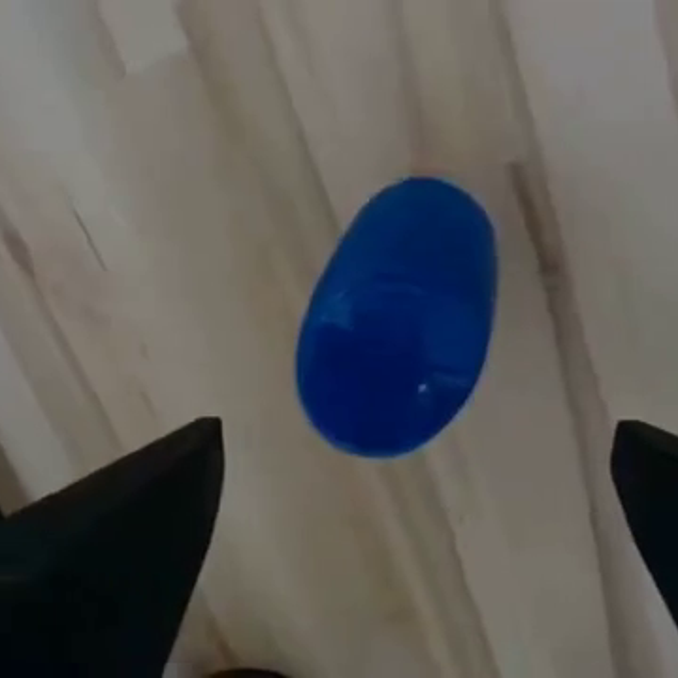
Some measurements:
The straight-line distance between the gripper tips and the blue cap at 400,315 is 0.028 m.
